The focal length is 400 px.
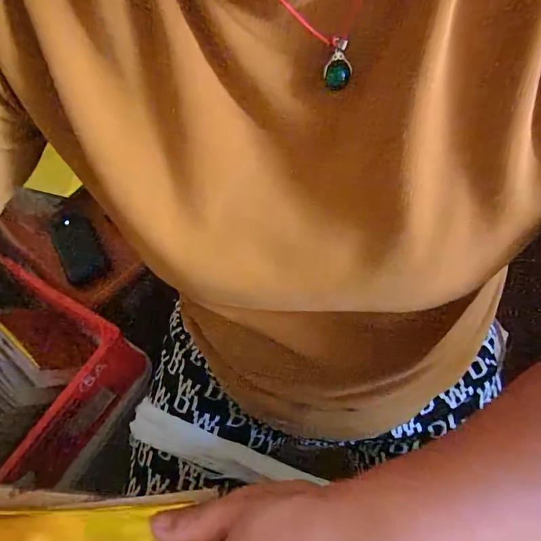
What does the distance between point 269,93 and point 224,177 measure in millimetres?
46

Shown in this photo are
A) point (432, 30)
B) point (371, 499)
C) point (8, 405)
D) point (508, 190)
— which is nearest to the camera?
point (432, 30)

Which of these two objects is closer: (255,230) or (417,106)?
(417,106)

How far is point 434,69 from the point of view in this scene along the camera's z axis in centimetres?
15.1

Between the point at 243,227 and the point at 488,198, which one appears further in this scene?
the point at 243,227

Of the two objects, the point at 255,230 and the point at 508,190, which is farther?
the point at 255,230

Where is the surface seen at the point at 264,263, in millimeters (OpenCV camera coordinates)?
(-3, -4, 217)

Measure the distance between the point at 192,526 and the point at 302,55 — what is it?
24.6cm

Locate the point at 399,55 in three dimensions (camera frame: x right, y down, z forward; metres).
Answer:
(0.049, -0.081, 0.152)

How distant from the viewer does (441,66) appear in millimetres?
150

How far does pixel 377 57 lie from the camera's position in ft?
0.509

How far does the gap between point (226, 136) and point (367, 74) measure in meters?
0.068

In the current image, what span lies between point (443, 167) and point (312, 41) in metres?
0.074

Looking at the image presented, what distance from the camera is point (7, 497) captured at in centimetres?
26.3

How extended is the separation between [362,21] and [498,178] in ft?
0.273

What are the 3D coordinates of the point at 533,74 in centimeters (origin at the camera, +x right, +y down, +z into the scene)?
(9.4, -6.9, 14.3)

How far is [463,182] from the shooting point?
6.77 inches

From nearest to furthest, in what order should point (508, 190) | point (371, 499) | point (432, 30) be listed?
point (432, 30), point (508, 190), point (371, 499)

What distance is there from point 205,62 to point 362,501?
0.219 meters

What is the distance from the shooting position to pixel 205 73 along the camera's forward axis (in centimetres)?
17.5

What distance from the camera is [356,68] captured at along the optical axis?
160mm

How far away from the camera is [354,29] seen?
0.503ft

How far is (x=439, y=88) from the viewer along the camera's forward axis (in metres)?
0.154
